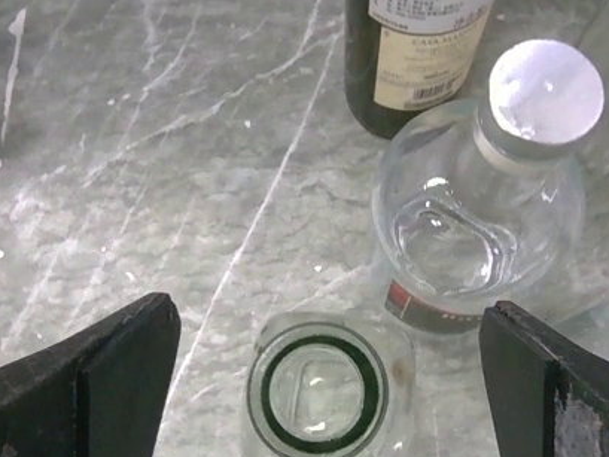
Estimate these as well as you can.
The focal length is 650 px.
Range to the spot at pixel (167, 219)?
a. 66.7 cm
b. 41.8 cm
b. 41.8 cm
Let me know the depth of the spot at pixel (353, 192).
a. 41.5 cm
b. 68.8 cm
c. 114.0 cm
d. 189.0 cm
a. 41.5 cm
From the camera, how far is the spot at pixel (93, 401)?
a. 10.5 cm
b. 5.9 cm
a. 10.5 cm
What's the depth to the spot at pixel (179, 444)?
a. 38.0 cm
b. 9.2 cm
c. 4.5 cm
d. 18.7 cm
a. 38.0 cm
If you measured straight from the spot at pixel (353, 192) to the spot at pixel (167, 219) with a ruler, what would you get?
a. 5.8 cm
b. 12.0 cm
b. 12.0 cm
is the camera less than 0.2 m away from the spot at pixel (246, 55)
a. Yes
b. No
b. No
